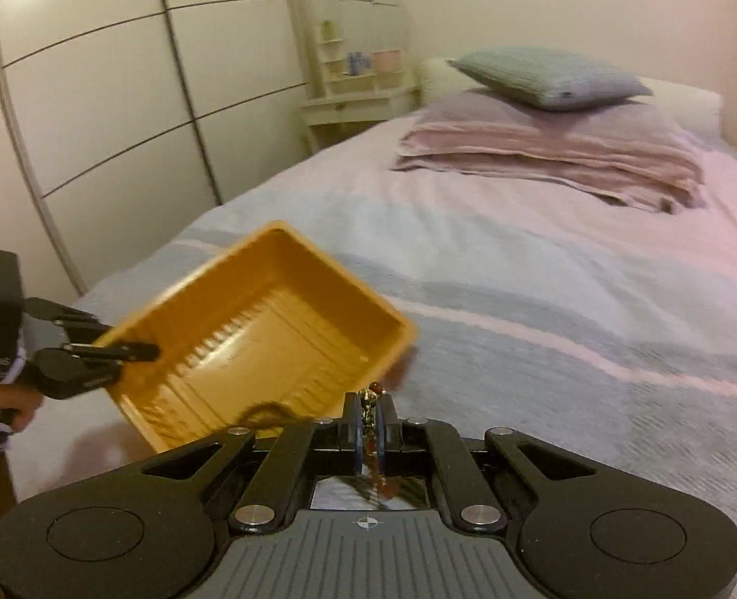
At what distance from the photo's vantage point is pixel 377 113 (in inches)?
69.69

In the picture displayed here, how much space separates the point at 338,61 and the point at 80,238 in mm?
1683

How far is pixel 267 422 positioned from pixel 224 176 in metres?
1.80

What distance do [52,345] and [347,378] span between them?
0.29 metres

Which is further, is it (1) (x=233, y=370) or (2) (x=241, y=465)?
(1) (x=233, y=370)

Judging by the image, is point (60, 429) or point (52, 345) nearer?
point (52, 345)

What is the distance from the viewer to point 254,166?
198.3cm

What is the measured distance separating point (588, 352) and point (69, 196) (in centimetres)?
177.0

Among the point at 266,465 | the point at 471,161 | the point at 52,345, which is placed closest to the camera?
the point at 266,465

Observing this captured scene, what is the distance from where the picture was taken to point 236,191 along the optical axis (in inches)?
76.24

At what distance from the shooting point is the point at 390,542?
0.166 feet

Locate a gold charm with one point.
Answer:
(370,397)

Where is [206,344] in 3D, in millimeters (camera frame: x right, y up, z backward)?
(-172, -47, -383)

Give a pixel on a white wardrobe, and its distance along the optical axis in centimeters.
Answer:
(110, 83), 119.3 centimeters

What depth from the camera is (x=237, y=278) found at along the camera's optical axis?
15.86 inches

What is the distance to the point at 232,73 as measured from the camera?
5.520 ft

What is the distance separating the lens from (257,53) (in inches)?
69.28

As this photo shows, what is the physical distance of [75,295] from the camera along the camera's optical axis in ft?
4.34

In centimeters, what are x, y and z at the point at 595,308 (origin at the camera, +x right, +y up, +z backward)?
(27.9, -0.8, -41.6)
